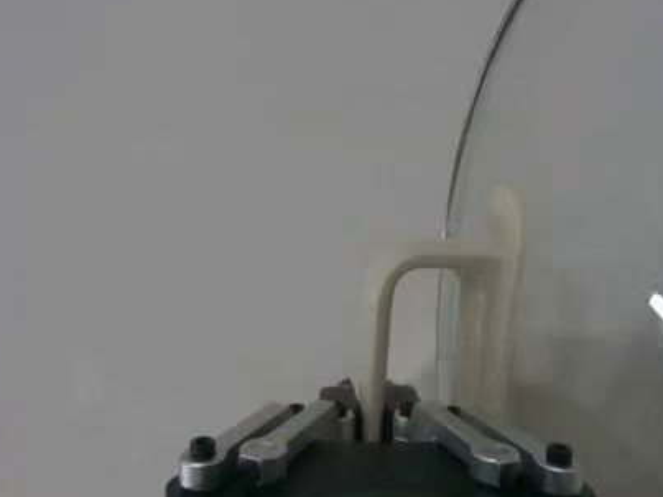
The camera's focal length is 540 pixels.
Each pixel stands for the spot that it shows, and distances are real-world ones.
### Can you measure the point at column 242, row 150 to the point at column 216, row 134?
0.025m

### Range to the point at column 270, row 250?
0.407m

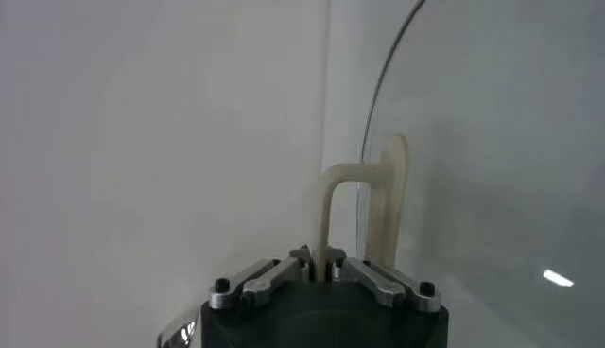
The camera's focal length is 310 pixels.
### Can you measure the point at column 320, row 163 to the point at column 60, row 18?
0.440m

### Range to the point at column 556, row 258?
0.126m

